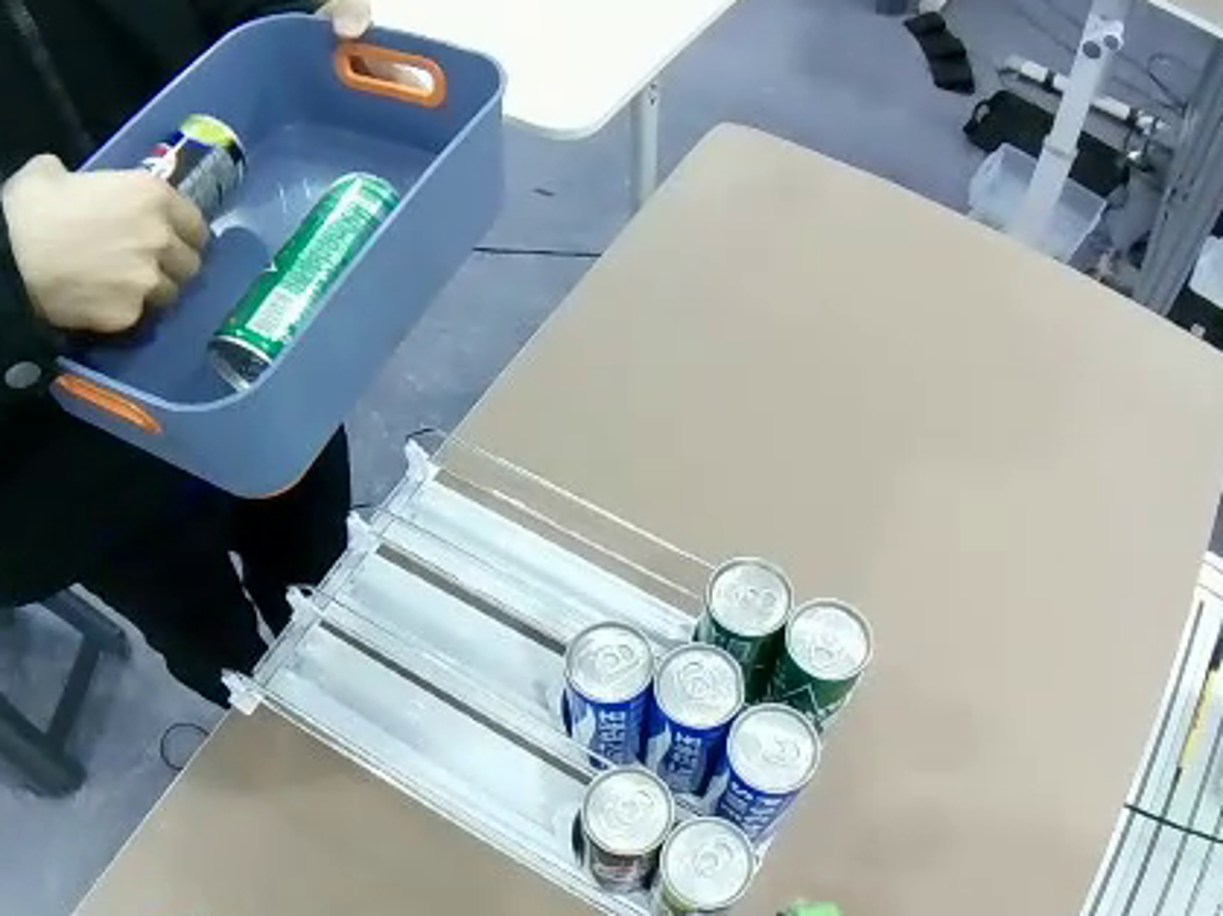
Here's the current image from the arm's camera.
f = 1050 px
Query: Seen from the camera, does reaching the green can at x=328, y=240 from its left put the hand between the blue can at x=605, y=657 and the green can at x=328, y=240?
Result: No
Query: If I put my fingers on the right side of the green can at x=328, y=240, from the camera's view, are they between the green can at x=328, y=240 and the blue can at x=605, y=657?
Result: Yes
